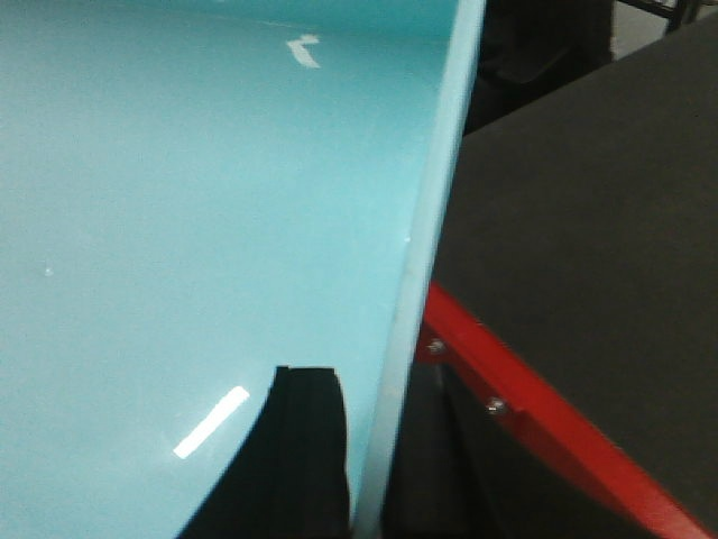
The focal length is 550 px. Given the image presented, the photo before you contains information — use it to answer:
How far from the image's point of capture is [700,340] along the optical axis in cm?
47.0

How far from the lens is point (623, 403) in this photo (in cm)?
43.2

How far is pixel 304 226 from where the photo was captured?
20.1cm

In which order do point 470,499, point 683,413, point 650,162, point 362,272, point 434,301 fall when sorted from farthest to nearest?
point 650,162
point 434,301
point 683,413
point 362,272
point 470,499

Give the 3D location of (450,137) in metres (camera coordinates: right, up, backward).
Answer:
(0.022, 0.027, -0.127)

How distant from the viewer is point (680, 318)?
1.601ft

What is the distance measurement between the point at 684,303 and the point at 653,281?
0.03 metres

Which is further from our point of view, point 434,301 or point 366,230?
point 434,301

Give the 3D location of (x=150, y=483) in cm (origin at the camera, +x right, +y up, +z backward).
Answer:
(-6.3, -7.1, -17.2)

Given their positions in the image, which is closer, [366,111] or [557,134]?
[366,111]

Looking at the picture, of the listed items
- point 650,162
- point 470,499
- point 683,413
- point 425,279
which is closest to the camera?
point 470,499

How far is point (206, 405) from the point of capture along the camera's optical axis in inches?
7.09

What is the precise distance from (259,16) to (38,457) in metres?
0.18

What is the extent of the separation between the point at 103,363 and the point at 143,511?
53 millimetres

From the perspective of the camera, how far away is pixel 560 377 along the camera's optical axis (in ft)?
1.48

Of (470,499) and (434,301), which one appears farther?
(434,301)

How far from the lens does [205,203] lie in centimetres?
20.8

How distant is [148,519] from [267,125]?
0.14m

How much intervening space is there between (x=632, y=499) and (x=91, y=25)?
429mm

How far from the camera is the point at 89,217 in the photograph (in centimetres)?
21.0

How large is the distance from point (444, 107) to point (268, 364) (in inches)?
4.04

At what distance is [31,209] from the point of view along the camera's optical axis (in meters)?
0.21

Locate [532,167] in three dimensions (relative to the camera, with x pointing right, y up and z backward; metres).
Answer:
(0.212, 0.103, -0.666)
